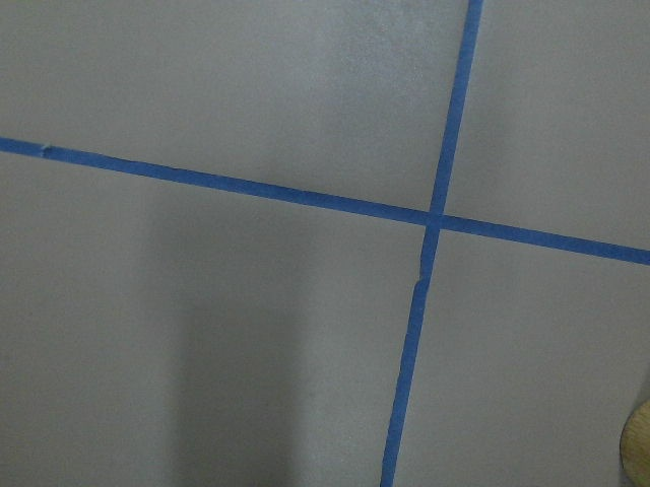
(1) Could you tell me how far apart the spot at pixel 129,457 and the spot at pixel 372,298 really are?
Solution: Best guess: 21.0 cm.
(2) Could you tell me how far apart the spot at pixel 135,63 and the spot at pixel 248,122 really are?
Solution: Best guess: 9.2 cm.
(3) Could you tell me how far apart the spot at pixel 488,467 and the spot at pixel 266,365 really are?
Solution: Best guess: 17.2 cm.
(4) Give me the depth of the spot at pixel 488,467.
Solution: About 33.2 cm from the camera.
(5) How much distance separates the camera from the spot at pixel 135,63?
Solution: It's roughly 33.8 cm from the lens.
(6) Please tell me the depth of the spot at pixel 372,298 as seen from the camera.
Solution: The spot at pixel 372,298 sits about 33.3 cm away.
